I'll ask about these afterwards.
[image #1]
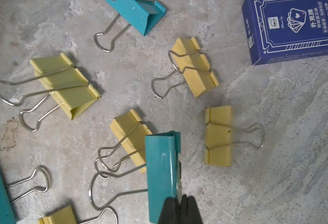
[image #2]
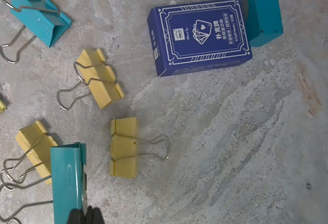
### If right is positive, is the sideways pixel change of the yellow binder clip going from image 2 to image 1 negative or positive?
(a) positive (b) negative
a

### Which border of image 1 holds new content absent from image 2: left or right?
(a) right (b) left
b

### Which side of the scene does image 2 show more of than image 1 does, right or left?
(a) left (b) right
b

